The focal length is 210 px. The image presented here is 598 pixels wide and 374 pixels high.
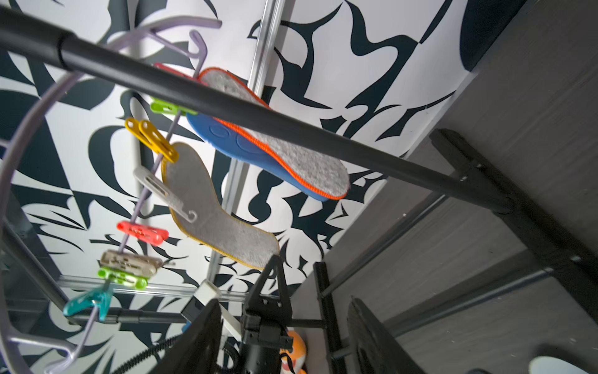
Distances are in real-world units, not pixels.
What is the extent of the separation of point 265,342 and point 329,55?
455 millimetres

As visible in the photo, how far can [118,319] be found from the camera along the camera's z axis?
0.490 m

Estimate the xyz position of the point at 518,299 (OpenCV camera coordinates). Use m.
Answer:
(0.323, 0.145, 0.292)

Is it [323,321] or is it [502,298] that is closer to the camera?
[502,298]

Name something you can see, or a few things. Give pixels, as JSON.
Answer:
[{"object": "fuzzy orange insole", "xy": [210, 207]}]

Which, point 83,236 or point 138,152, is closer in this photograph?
point 138,152

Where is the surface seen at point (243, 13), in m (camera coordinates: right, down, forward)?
(-0.075, -0.274, 0.351)

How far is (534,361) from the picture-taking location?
266 millimetres

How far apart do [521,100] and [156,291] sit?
46.28 inches

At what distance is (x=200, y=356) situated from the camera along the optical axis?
64 mm

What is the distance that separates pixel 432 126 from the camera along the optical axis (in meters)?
0.487

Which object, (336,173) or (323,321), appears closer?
(336,173)

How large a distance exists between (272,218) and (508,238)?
53.5cm

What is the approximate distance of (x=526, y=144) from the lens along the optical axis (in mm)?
314

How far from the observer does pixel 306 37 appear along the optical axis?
0.382 m

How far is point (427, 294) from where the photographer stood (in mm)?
409

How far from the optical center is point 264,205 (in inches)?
25.43

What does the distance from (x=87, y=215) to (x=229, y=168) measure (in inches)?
17.77
